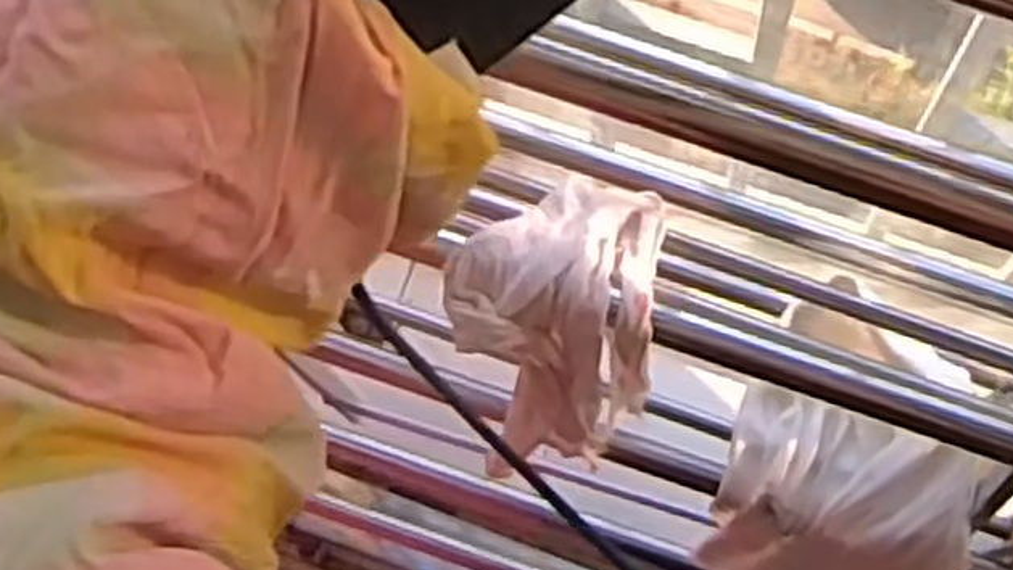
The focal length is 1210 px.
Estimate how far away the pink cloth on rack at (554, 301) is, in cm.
57.3
